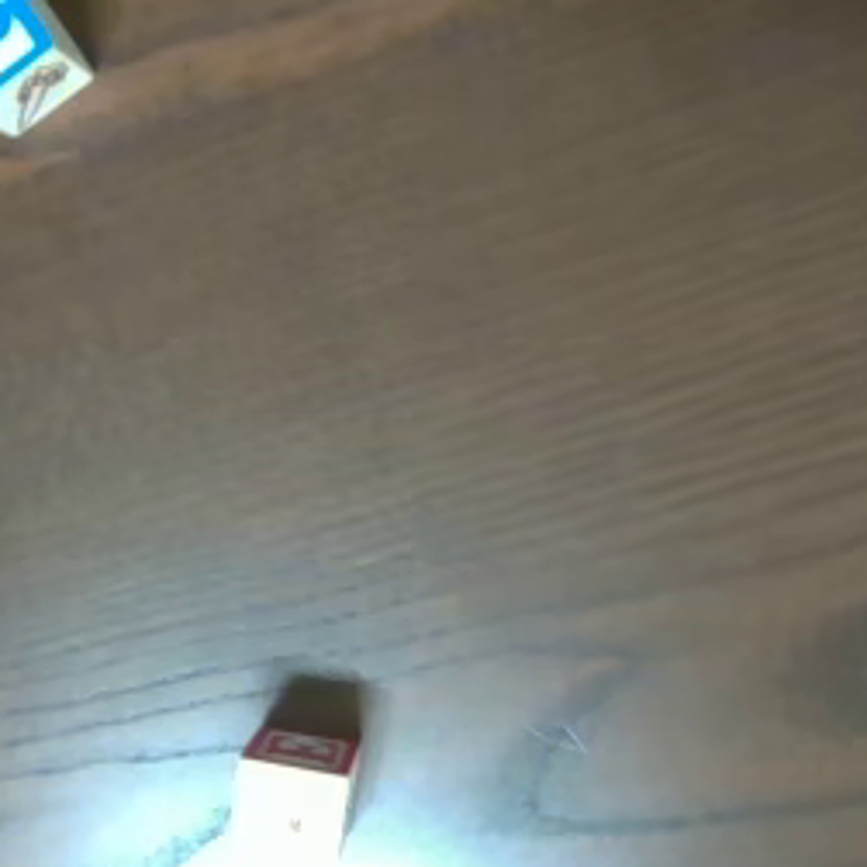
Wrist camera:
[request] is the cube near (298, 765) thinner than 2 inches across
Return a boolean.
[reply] true
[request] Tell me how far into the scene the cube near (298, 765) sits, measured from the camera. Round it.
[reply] approximately 30 centimetres
